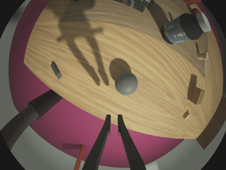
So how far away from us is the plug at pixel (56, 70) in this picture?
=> Along the camera's viewing axis, the plug at pixel (56, 70) is 14.3 cm out.
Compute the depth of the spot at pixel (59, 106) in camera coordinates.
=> Seen from the camera, the spot at pixel (59, 106) lies at a depth of 116.3 cm.
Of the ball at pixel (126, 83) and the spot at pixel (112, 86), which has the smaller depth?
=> Out of the ball at pixel (126, 83) and the spot at pixel (112, 86), closest to the camera is the ball at pixel (126, 83).
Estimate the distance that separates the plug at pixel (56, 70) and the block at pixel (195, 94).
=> From the plug at pixel (56, 70) to the block at pixel (195, 94) it is 40.2 cm.
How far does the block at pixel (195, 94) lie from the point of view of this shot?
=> The block at pixel (195, 94) sits 13.5 cm from the camera.
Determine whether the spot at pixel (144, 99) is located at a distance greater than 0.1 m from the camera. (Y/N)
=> Y
